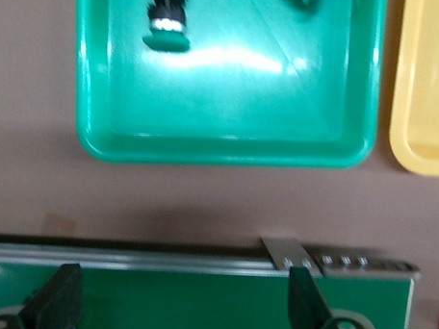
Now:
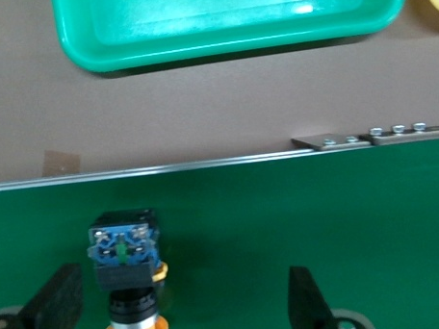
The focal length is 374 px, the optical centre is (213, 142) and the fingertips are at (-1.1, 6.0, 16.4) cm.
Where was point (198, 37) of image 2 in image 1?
[197, 148]
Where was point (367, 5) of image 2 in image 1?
[343, 141]
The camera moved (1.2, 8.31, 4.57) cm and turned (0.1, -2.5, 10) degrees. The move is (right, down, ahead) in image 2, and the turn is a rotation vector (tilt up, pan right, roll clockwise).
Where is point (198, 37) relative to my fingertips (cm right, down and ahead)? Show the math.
In image 1: (197, 148)
Lens distortion: small
Corrected for the turn = (197, 148) rotated by (-0.1, 2.5, -10) degrees = (215, 150)
Parallax in y = 150 - 37 = 113 px
Pixels from centre = 150 - 142 = 8 px
Depth = (focal length · move down - pixels from centre · move ahead) / parallax = (374 · 8.31 - 8 · 4.57) / 113 = (3107.94 - 36.56) / 113 = 3071.38 / 113 = 27.2 cm
Right of the camera = (x - centre x) · depth / focal length = (198 - 213) · 27.2 / 374 = -1.1 cm
Down from the camera = (y - centre y) · depth / focal length = (37 - 142) · 27.2 / 374 = -7.6 cm
From the fingertips = (right, down, depth) - fingertips = (-1.1, -7.6, 27.2) - (-1.1, 6.0, 16.4) = (0.0, -13.6, 10.8) cm
Between the fingers? no
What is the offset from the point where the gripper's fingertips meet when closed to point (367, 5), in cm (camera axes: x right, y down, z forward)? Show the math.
In image 1: (343, 141)
Lens distortion: small
Corrected for the turn = (343, 141) rotated by (-0.1, 2.5, -10) degrees = (359, 117)
Parallax in y = 117 - 5 = 112 px
Pixels from centre = 117 - 142 = -25 px
Depth = (focal length · move down - pixels from centre · move ahead) / parallax = (374 · 8.31 - (-25) · 4.57) / 112 = (3107.94 - (-114.25)) / 112 = 3222.19 / 112 = 28.8 cm
Right of the camera ≈ 12.0 cm
Down from the camera ≈ -10.7 cm
From the fingertips = (right, down, depth) - fingertips = (12.0, -10.7, 28.8) - (-1.1, 6.0, 16.4) = (13.1, -16.7, 12.4) cm
Between the fingers? no
